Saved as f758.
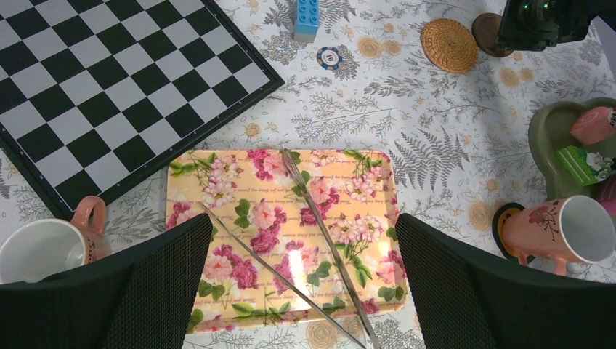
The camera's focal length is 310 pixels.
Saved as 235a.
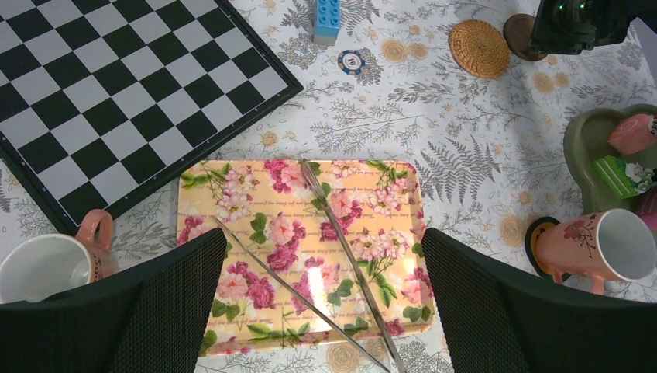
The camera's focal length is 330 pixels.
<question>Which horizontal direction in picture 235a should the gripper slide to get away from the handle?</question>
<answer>right</answer>
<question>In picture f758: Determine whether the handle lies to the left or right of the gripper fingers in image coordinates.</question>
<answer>left</answer>
